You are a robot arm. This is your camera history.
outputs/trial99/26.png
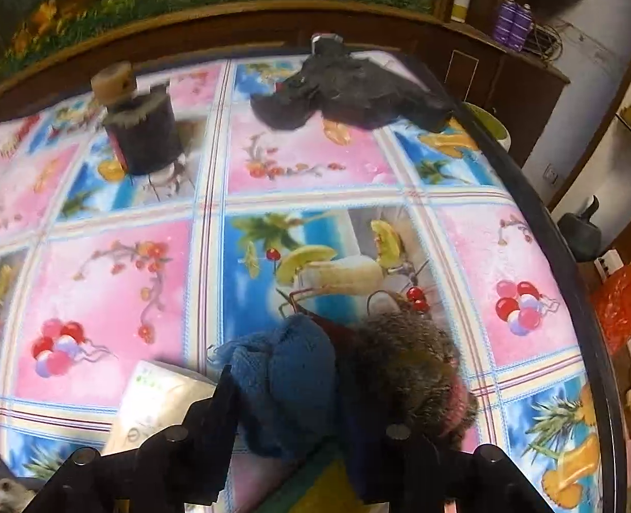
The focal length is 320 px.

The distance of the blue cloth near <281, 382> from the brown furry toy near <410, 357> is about 4.9 centimetres.
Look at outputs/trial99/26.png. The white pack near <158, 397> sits 11.7 centimetres from the camera.
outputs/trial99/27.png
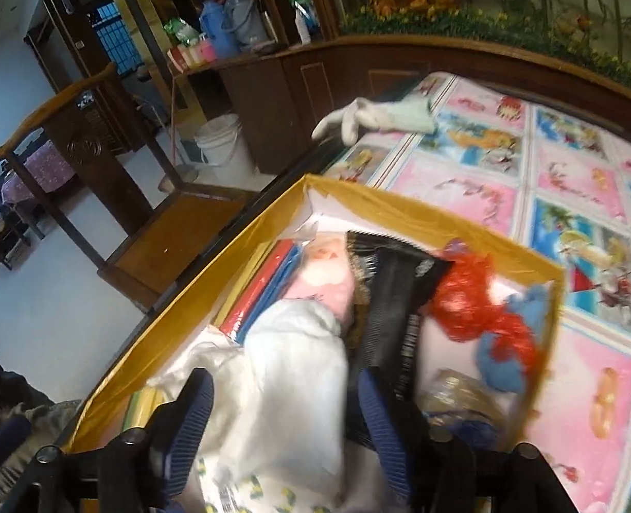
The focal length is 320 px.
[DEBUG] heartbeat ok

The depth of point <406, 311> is 15.1 centimetres.
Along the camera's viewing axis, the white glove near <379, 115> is 34.2 centimetres out.
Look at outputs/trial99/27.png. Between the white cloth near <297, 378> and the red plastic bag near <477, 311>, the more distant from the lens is the red plastic bag.
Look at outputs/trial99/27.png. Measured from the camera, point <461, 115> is 37.7 centimetres away.
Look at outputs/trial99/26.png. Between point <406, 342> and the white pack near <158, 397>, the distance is 10.9 centimetres.
